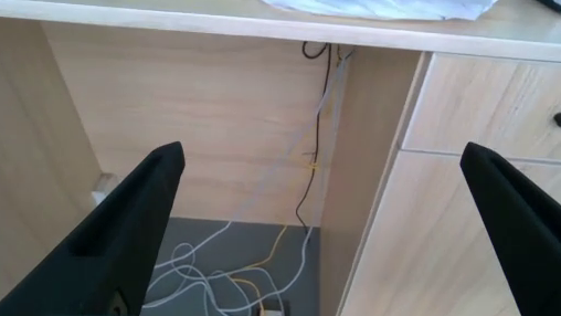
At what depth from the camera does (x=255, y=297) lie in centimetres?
111.7

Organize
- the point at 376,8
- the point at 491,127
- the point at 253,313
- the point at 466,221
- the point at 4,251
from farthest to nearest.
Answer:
1. the point at 253,313
2. the point at 4,251
3. the point at 466,221
4. the point at 491,127
5. the point at 376,8

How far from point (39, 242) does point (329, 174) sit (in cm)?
78.7

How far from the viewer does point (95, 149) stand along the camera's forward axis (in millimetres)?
1146

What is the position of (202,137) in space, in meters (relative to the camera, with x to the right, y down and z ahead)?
(-0.220, -0.059, 1.071)

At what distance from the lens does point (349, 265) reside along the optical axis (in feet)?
2.206

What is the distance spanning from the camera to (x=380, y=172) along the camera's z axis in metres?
0.502

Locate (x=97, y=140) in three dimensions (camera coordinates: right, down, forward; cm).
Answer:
(-54.1, -5.1, 112.0)

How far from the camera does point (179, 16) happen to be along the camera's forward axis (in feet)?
1.066

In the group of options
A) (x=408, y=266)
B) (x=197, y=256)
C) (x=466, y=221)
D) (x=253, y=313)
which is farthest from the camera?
(x=197, y=256)

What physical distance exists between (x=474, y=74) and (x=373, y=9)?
0.400 ft

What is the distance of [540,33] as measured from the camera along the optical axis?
13.66 inches

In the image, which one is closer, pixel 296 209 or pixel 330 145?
pixel 330 145

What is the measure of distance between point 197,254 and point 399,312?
0.726 meters

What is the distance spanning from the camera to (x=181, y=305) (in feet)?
3.647

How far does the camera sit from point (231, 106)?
0.990 metres

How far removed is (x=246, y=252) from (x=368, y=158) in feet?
2.461

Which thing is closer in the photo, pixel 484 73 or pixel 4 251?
pixel 484 73

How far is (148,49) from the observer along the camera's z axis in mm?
907

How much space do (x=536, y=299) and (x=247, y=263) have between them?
1156 mm

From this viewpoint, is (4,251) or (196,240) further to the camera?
(196,240)

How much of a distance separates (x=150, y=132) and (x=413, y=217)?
2.687 ft

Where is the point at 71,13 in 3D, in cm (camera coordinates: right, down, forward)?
(-18.4, -12.7, 33.5)
